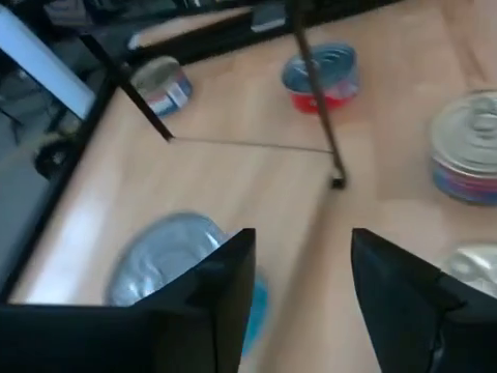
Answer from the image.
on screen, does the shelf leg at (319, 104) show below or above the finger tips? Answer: above
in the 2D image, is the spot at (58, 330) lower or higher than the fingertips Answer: lower
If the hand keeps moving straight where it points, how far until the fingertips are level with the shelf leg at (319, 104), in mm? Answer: 145 mm
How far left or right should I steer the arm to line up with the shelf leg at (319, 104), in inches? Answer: right by 0.9 in
